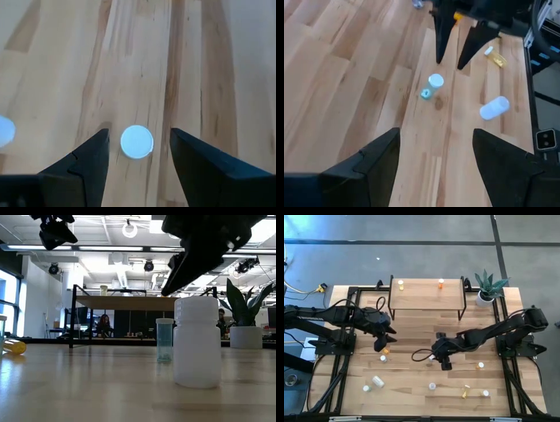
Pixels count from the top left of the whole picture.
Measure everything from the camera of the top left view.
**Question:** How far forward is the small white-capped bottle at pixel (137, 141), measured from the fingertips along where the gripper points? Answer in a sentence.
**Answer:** The approach depth from the fingertips to the small white-capped bottle at pixel (137, 141) is about 1.3 inches.

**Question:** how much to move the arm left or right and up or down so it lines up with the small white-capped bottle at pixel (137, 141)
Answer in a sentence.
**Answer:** The in-plane displacement between the gripper axis and the small white-capped bottle at pixel (137, 141) amounts to 0.0 inches to the left and 0.9 inches down.

